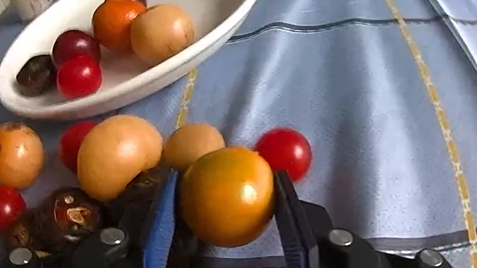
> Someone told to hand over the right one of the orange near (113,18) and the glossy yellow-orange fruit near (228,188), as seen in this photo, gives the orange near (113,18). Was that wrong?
yes
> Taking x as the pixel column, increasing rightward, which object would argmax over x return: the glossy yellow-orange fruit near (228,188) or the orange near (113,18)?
the glossy yellow-orange fruit
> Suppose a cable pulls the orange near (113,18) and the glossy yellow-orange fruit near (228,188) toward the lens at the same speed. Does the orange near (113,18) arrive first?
no
